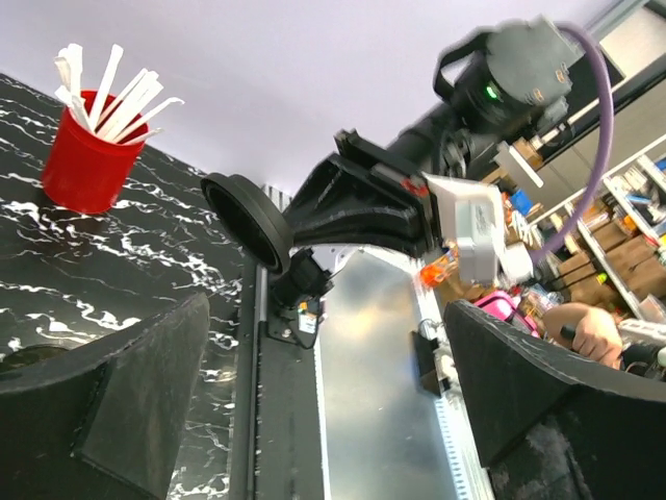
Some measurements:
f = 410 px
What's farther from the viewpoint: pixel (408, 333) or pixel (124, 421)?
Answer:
pixel (408, 333)
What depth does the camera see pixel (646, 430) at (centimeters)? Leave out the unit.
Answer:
5.6
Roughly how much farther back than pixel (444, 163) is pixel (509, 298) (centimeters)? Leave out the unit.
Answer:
242.7
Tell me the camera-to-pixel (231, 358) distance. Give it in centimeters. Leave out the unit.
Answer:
65.6
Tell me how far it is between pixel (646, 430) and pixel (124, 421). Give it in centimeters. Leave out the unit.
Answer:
9.5
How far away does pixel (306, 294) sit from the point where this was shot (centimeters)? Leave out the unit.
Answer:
74.0
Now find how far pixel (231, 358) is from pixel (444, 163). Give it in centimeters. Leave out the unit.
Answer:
48.9
